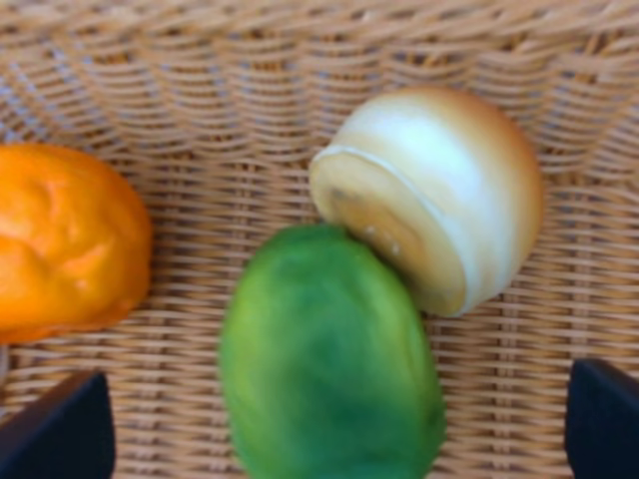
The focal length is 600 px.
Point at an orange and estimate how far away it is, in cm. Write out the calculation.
Pixel: (65, 239)
Endpoints: (75, 151), (75, 329)
Span in the image = 329 - 151 = 178 px
Real span ≈ 5.3 cm
Distance = focal length × real span / span in the image = 600 × 5.3 / 178 = 17.9 cm
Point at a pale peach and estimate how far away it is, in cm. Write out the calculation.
Pixel: (439, 191)
Endpoints: (379, 252), (505, 120)
Span in the image = √((505 - 379)² + (252 - 120)²) = 182 px
Real span ≈ 5.2 cm
Distance = focal length × real span / span in the image = 600 × 5.2 / 182 = 17.1 cm
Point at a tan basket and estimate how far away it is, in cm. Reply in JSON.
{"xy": [200, 59], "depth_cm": 19.0}
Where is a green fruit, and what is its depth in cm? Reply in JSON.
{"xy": [329, 369], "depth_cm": 15.9}
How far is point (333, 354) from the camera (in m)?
0.160
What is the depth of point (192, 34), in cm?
18.3
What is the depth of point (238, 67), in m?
0.192
